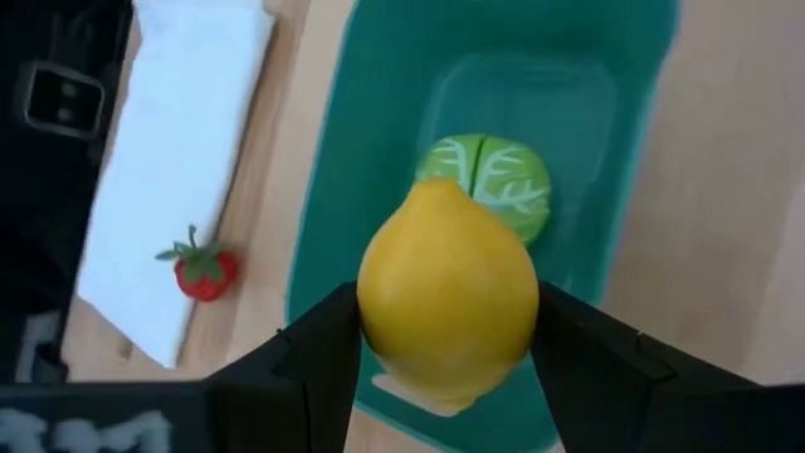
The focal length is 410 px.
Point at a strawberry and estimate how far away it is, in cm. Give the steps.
Location: (205, 268)
Opposite edges: (181, 243), (224, 291)
Apparent span = sqrt((224 - 181)^2 + (291 - 243)^2) = 64 px
Actual span: about 3.7 cm
Distance from the camera = focal length * actual span / apparent span = 410 * 3.7 / 64 = 23.7 cm
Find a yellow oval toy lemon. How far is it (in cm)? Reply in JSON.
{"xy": [448, 300], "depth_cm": 8.1}
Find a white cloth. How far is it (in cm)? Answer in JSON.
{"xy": [164, 188], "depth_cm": 27.5}
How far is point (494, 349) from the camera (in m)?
0.083
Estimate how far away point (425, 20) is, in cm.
15.7
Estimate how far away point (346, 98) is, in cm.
15.2
